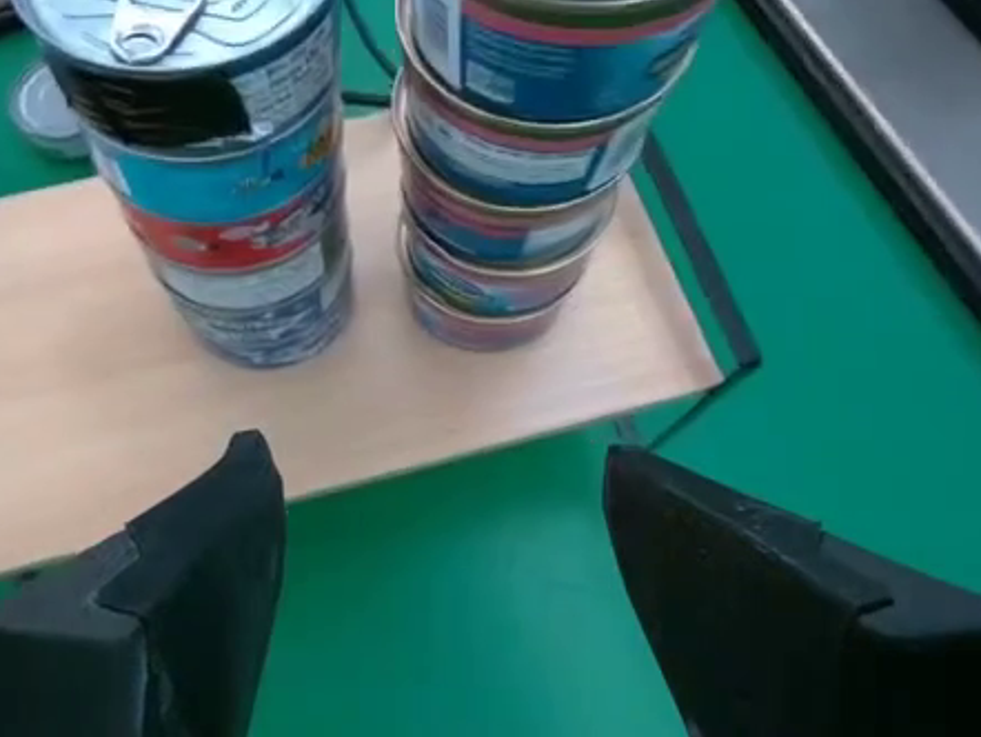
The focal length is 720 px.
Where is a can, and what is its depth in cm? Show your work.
Pixel: (551, 61)
Opposite edges: (416, 32), (695, 32)
Size in pixels = 695 − 416 = 279 px
Real size ≈ 6.9 cm
Distance from the camera = focal length × real size / size in pixels = 720 × 6.9 / 279 = 17.8 cm
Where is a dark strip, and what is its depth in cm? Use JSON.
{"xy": [971, 276], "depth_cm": 50.4}
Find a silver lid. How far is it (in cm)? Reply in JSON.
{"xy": [152, 7], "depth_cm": 18.0}
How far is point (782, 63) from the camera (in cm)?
60.3
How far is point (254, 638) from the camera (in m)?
0.086
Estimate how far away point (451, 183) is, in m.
0.234
